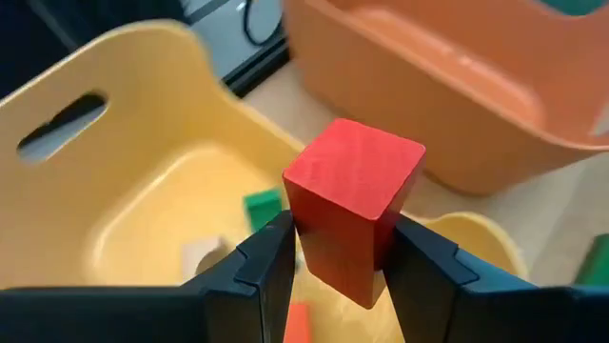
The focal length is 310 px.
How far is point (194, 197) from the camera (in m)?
0.266
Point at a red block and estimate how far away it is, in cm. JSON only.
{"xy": [354, 194], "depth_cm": 7.4}
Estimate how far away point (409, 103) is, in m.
0.224
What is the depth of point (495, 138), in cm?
19.0
